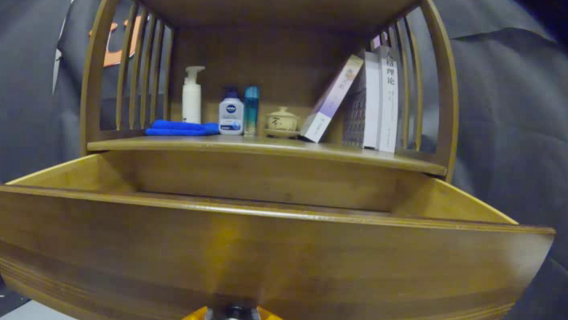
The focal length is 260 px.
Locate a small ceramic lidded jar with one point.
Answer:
(282, 121)

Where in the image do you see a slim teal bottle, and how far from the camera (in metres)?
[252, 108], 0.626 metres

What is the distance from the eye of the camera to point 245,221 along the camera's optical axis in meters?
0.11

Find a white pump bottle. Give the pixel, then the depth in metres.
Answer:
(191, 94), 0.569 metres

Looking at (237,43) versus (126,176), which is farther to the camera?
(237,43)

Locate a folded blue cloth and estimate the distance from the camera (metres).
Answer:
(181,127), 0.513 metres

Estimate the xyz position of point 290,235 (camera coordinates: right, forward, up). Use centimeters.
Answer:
(0.4, 11.4, -3.9)

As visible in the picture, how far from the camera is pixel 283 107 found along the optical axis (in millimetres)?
624

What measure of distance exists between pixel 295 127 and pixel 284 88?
140 mm

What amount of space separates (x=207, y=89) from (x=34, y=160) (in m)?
0.87

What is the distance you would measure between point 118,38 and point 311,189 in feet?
3.65

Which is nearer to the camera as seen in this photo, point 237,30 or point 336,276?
point 336,276

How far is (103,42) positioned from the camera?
13.02 inches

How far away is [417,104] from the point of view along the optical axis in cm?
43.0

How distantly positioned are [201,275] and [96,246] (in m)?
0.07

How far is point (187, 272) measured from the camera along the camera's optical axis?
11.5 cm

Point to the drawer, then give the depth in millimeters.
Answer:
(264, 192), 424 millimeters

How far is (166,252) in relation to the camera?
113 mm

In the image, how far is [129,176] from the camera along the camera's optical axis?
399 millimetres

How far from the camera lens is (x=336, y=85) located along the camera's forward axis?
51.1 cm

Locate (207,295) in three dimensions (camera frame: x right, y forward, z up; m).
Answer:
(-0.040, 0.118, -0.085)

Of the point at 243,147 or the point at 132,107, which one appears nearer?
the point at 243,147
